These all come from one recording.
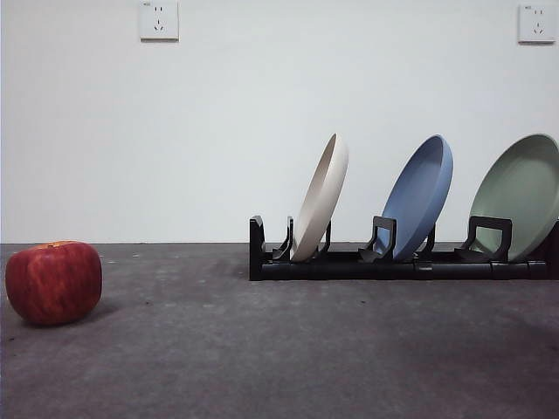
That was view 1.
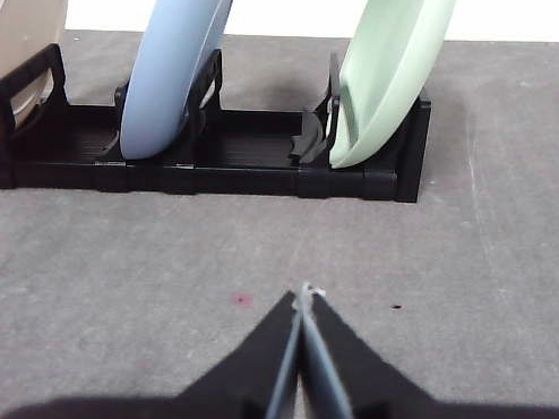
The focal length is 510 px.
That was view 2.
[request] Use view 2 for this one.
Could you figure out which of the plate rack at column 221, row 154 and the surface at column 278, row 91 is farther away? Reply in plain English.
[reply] The surface at column 278, row 91, by depth.
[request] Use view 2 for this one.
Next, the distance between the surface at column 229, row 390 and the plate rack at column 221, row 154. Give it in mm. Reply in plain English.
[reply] About 364 mm apart.
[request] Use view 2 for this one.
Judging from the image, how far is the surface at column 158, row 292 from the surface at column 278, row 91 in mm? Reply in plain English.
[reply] Estimated: 320 mm.
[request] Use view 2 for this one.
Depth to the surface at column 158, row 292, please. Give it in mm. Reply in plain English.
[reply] Its depth is about 303 mm.
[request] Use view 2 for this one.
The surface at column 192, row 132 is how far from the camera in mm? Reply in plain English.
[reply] I'd say 378 mm.
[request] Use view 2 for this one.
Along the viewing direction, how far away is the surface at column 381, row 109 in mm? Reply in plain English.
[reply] About 315 mm from the camera.
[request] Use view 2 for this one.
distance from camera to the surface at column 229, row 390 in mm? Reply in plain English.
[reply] Maybe 81 mm.
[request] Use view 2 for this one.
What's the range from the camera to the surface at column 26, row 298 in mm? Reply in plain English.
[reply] The camera is 300 mm from the surface at column 26, row 298.
